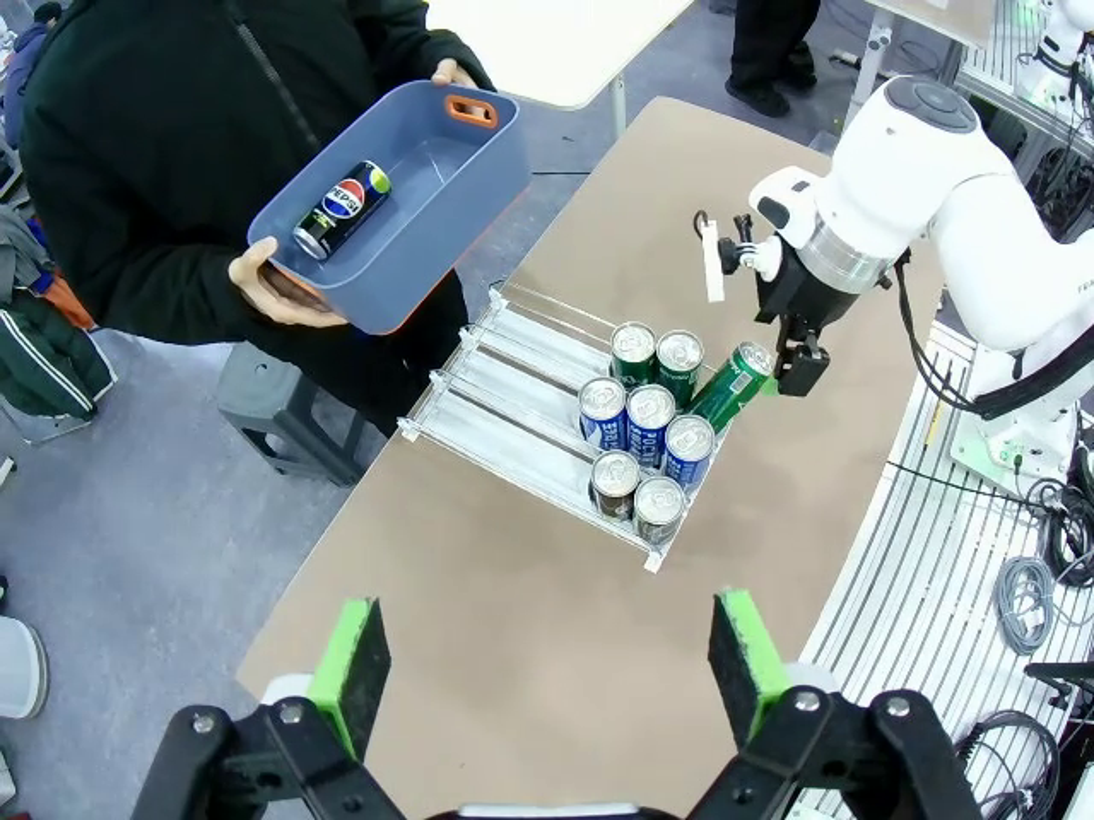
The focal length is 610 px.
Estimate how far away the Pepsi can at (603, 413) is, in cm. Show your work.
Physical size ≈ 4.7 cm
Endpoints: (581, 415), (625, 413)
Size in pixels = √((625 - 581)² + (415 - 413)²) = 44 px
Depth = focal length · physical size / size in pixels = 610 · 4.7 / 44 = 65.2 cm
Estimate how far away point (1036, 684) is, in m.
0.673
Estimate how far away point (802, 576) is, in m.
0.683
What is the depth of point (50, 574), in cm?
173.7
